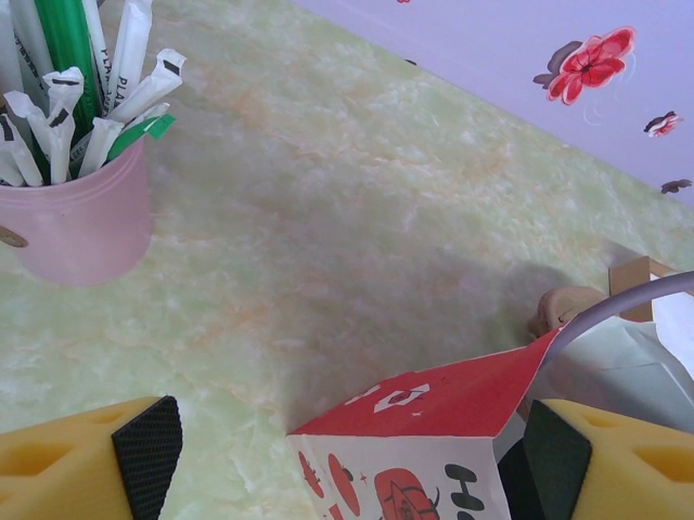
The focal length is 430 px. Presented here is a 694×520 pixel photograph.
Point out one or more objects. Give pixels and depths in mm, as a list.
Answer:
- straw cup (76,222): 255 mm

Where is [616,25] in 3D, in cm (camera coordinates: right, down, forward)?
(32.0, -27.9, 50.1)

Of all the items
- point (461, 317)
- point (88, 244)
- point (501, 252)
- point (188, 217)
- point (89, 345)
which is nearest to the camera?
point (88, 244)

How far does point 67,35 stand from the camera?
0.23m

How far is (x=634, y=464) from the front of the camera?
0.06 metres

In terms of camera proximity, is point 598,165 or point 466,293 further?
point 598,165

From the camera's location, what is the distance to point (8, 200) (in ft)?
0.72

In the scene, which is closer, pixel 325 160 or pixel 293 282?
pixel 293 282

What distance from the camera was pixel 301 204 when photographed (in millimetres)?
452

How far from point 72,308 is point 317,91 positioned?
13.93 inches

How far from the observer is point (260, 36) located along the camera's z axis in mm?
517

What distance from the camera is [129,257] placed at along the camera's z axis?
34.8 cm

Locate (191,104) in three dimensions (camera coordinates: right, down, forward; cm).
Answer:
(-16.4, -16.4, 44.7)

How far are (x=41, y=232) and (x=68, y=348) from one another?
0.12 metres

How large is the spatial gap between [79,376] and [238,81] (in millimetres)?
341

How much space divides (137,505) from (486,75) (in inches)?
25.32

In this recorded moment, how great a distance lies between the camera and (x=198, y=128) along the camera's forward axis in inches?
17.34

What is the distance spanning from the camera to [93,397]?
0.32 m
